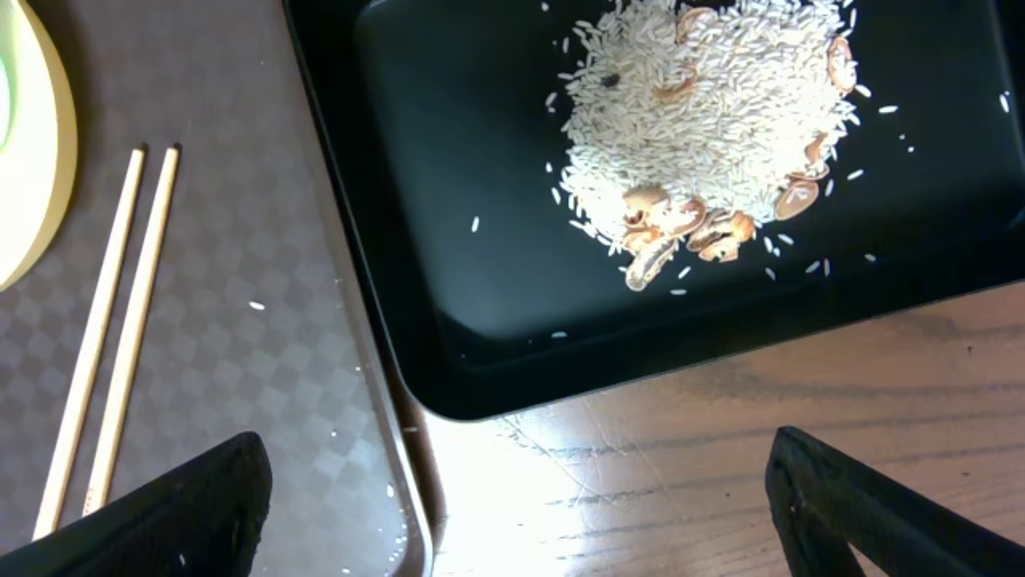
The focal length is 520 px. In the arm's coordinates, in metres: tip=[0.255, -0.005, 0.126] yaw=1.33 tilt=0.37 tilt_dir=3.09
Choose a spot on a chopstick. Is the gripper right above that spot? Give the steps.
Chopstick: at (87, 363)
Going straight down, the gripper lands at: (530, 344)
Error right in the image ≈ -0.214 m
Error up in the image ≈ -0.013 m
Image right, in the arm's axes = (cos(yaw), sin(yaw)) = (cos(1.33), sin(1.33)) = (0.238, 0.971)
Image up, in the arm's axes = (-sin(yaw), cos(yaw)) = (-0.971, 0.238)
Move = error right * image right + error up * image up = -0.214 * (0.238, 0.971) + (-0.013) * (-0.971, 0.238) = (-0.038, -0.211) m
Goal = tip + move = (0.255, -0.005) + (-0.038, -0.211) = (0.217, -0.216) m
Distance to move = sqrt((-0.038)^2 + (-0.211)^2) = 0.214 m
Lined up (within 0.02 m)? 0.214 >= 0.02, so no
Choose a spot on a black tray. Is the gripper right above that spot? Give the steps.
Black tray: at (428, 71)
Going straight down, the gripper lands at: (530, 344)
Error right in the image ≈ -0.044 m
Error up in the image ≈ 0.118 m
Image right, in the arm's axes = (cos(yaw), sin(yaw)) = (cos(1.33), sin(1.33)) = (0.238, 0.971)
Image up, in the arm's axes = (-sin(yaw), cos(yaw)) = (-0.971, 0.238)
Move = error right * image right + error up * image up = -0.044 * (0.238, 0.971) + 0.118 * (-0.971, 0.238) = (-0.125, -0.015) m
Goal = tip + move = (0.255, -0.005) + (-0.125, -0.015) = (0.130, -0.020) m
Distance to move = sqrt((-0.125)^2 + (-0.015)^2) = 0.126 m
Lined up (within 0.02 m)? 0.126 >= 0.02, so no
